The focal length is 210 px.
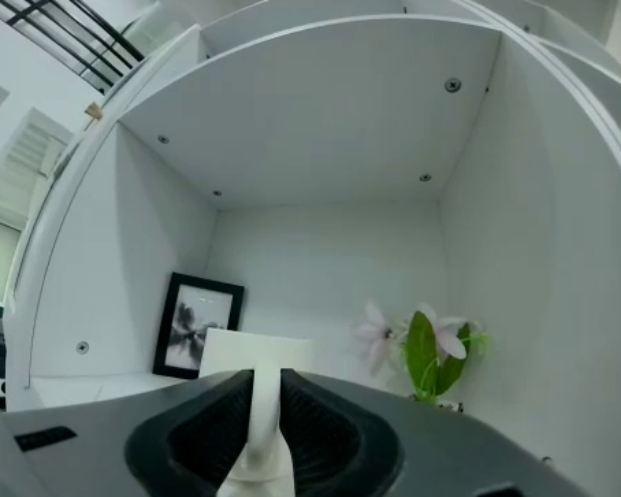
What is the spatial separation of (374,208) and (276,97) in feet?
0.664

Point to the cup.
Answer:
[245, 351]

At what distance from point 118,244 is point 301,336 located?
0.863 feet

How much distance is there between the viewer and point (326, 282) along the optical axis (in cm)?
28.7

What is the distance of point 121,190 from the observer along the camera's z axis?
0.593 ft

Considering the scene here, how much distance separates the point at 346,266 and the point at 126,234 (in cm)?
29.2

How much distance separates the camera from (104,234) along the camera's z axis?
0.529ft

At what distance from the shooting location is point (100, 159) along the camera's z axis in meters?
0.151

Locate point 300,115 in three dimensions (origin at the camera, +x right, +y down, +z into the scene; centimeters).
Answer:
(-0.6, -13.4, 19.4)

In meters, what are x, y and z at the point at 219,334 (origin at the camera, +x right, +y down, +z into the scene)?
(-0.056, 0.054, 0.114)

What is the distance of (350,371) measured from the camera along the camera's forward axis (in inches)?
9.35

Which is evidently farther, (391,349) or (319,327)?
(319,327)

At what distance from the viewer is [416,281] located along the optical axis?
263 millimetres

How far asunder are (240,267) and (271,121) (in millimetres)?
220

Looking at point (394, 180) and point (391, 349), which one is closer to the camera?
point (391, 349)

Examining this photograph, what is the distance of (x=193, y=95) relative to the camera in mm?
162

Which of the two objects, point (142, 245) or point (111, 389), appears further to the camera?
point (142, 245)

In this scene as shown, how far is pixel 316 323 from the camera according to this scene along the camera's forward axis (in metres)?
0.268
